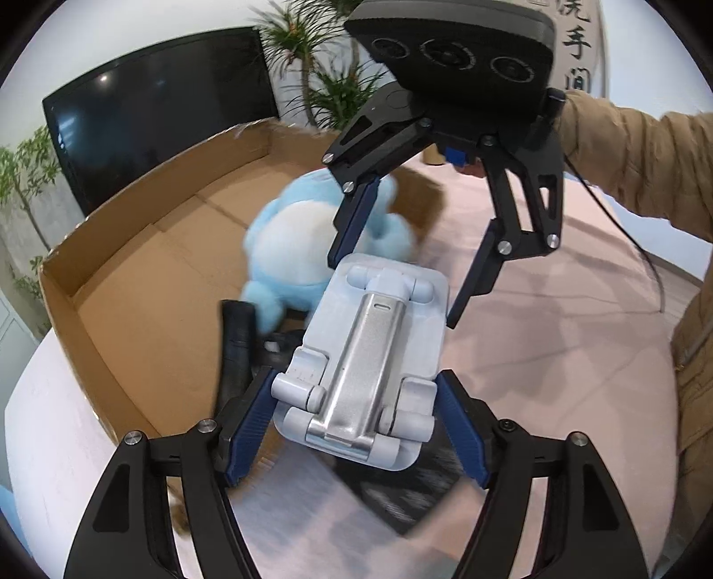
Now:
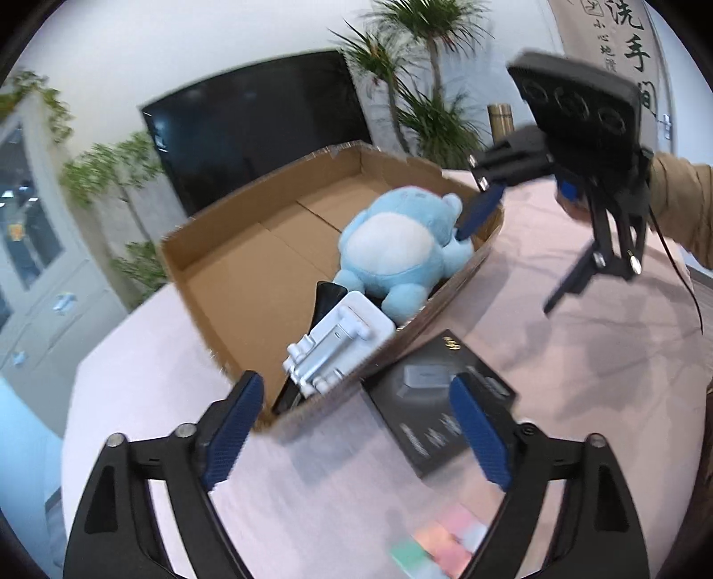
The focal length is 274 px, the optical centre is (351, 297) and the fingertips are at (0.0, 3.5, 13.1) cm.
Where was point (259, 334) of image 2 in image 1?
[159, 372]
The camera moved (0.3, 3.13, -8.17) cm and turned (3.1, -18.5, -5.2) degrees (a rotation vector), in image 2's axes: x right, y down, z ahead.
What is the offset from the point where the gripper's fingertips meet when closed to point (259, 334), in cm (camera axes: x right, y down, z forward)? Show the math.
Same point in image 1: (159, 372)
Lens distortion: too large to triangulate
Estimated depth ≈ 32.7 cm
Right of the camera ≈ -11.6 cm
Down from the camera ≈ 4.6 cm
From the fingertips = (right, down, depth) - fingertips = (-11.6, 4.6, 32.7) - (0.0, 3.5, 13.1) = (-11.6, 1.1, 19.6) cm
Between the fingers? no
